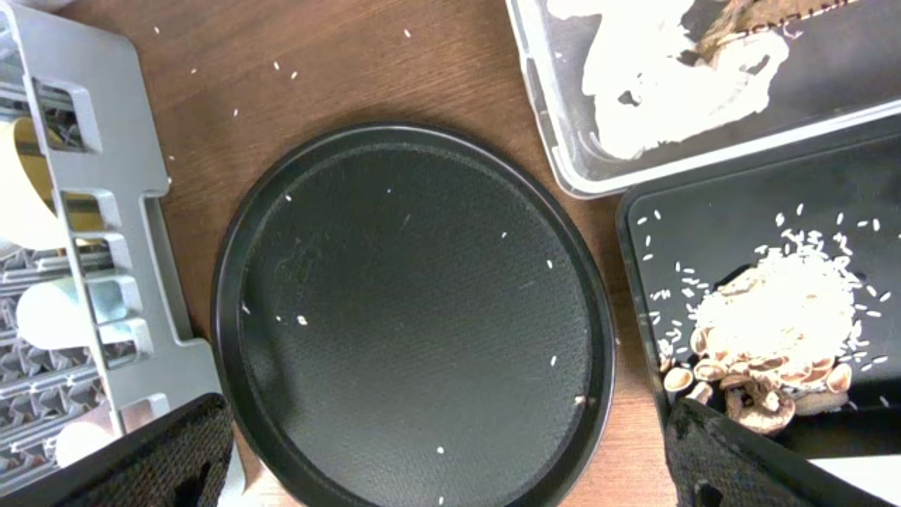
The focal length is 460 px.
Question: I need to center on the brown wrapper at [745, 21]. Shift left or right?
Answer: right

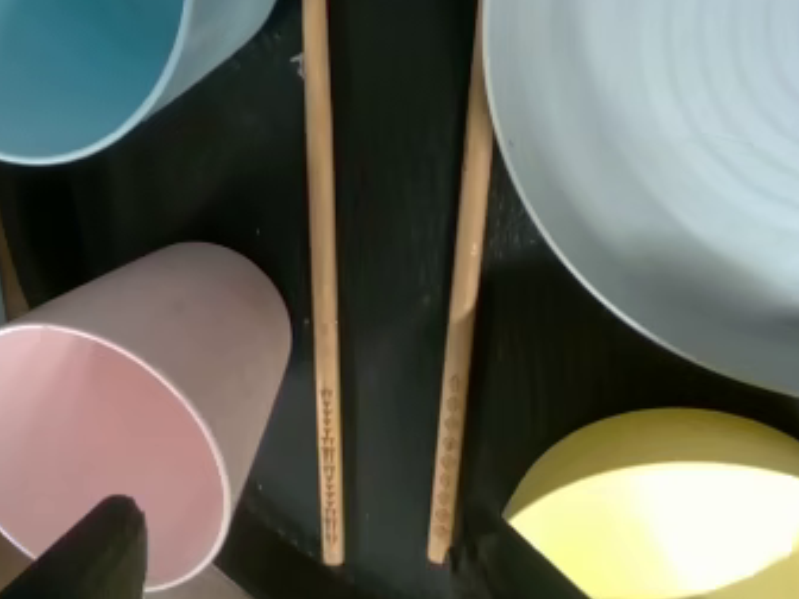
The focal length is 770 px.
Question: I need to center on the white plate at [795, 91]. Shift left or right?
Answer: right

